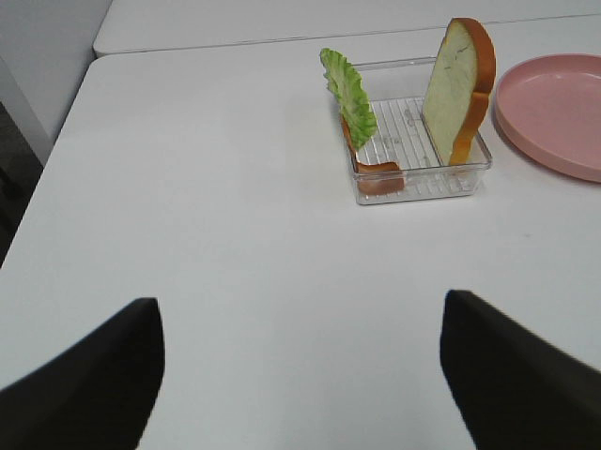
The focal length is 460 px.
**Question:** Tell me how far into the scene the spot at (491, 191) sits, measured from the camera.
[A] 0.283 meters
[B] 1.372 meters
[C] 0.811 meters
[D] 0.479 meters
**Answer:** D

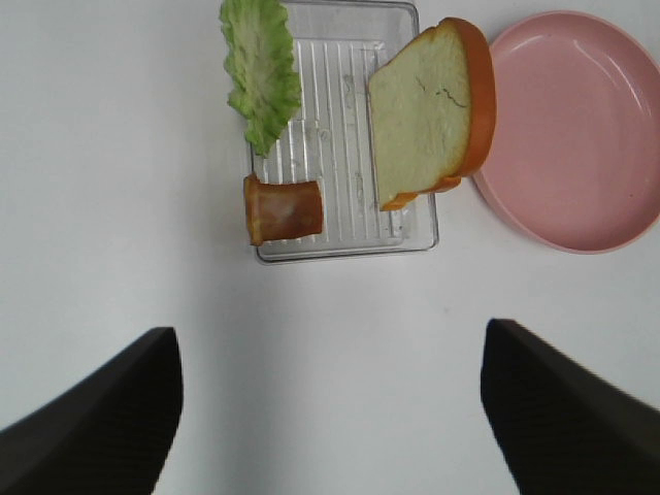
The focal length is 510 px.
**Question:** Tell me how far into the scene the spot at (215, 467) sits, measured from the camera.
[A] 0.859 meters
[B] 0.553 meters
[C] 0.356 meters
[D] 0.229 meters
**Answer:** C

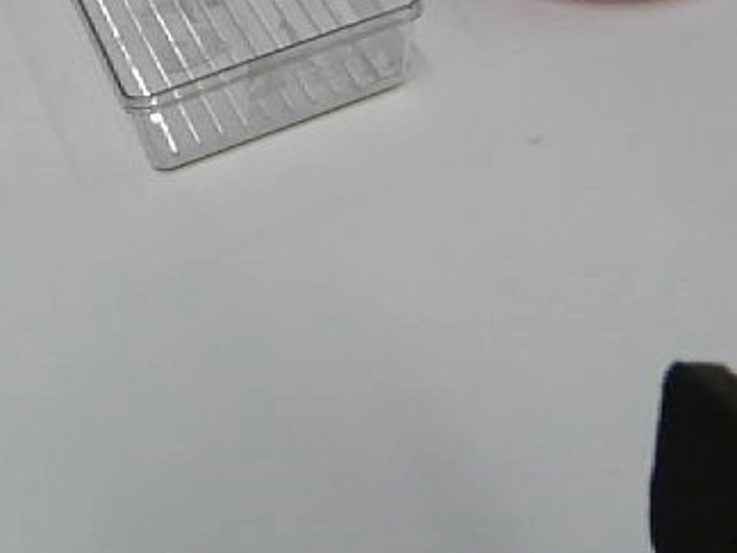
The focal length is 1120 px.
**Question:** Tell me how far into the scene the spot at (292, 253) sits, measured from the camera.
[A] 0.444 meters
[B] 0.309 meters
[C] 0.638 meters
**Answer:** A

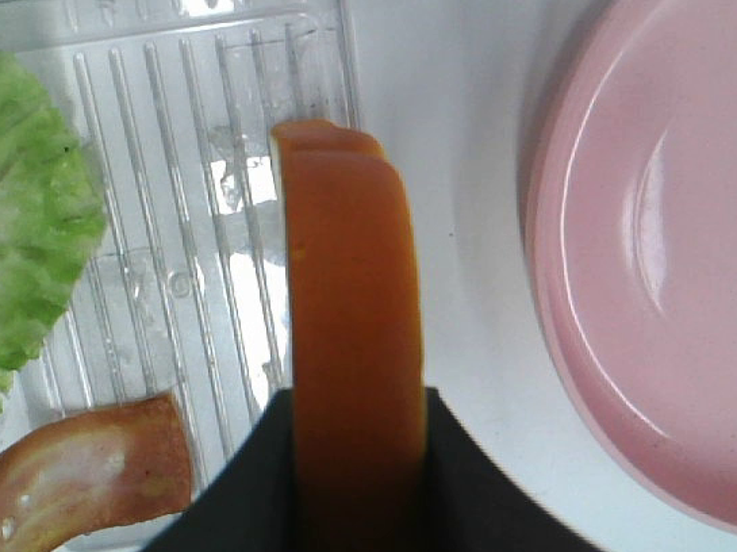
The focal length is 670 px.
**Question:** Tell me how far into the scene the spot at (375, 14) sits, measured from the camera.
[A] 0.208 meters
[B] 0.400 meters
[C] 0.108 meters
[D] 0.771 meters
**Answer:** A

